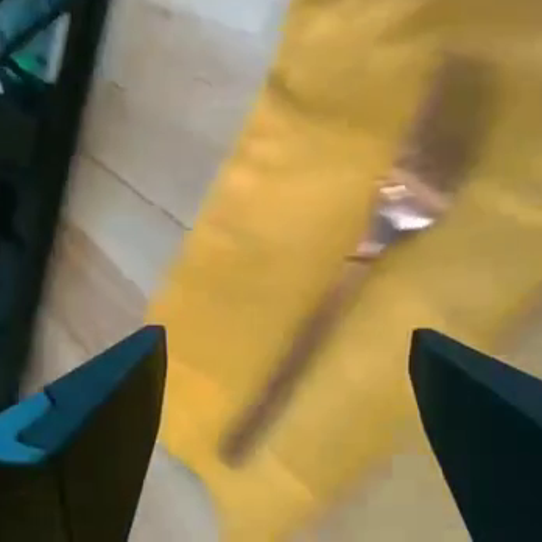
Operator: Does the fork at column 309, row 334 lie on the left-hand or right-hand side of the gripper?
Robot: right
Operator: How far into the scene is the fork at column 309, row 334, counting from the camera? (in mm)
Robot: 183
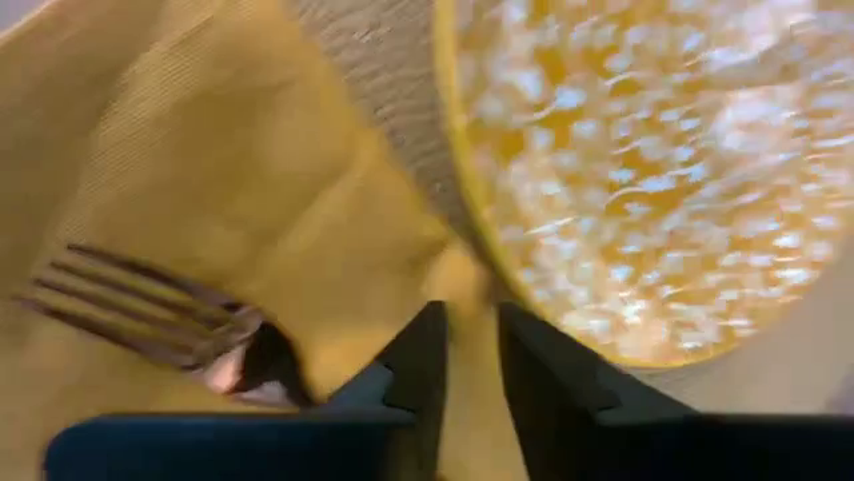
Operator: Does the fork at column 148, row 306 lie on the left-hand or right-hand side of the gripper?
Robot: left
Operator: How far into the scene is the fork at column 148, row 306, counting from the camera? (in mm)
Robot: 108
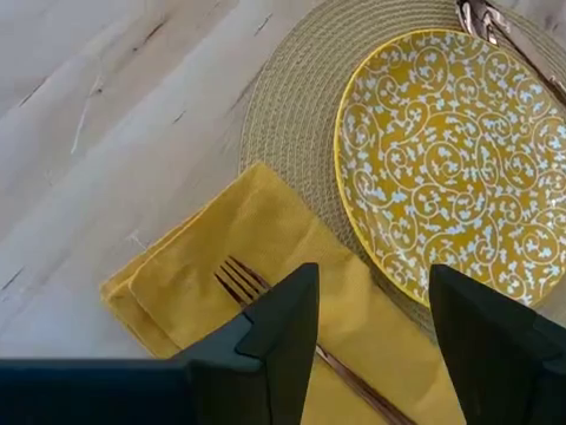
Operator: Does the napkin at column 211, row 296 lie on the left-hand or right-hand side of the gripper?
Robot: left
Operator: How far into the scene is the napkin at column 211, row 296, counting from the camera? (in mm)
Robot: 211
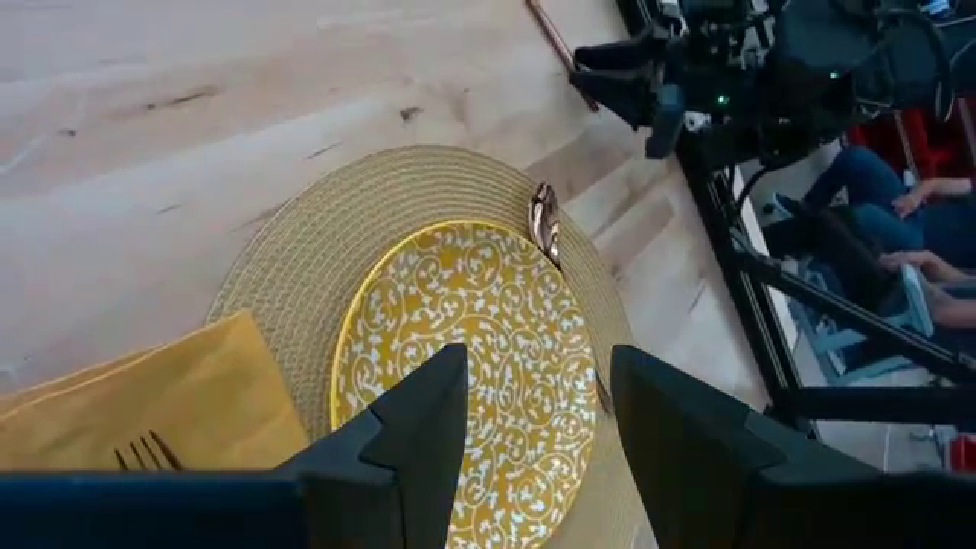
Operator: Does the copper fork at column 145, row 452 lie on the left-hand or right-hand side of the gripper?
Robot: left
Operator: How far into the scene is the copper fork at column 145, row 452, counting from the camera? (in mm)
Robot: 199
